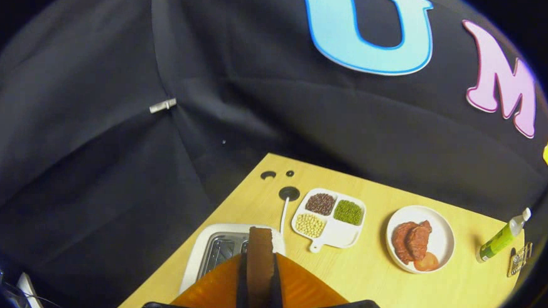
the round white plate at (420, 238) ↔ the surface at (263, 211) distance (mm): 394
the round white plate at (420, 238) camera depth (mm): 341
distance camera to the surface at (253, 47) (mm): 517
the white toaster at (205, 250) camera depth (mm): 226
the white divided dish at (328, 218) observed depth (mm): 441
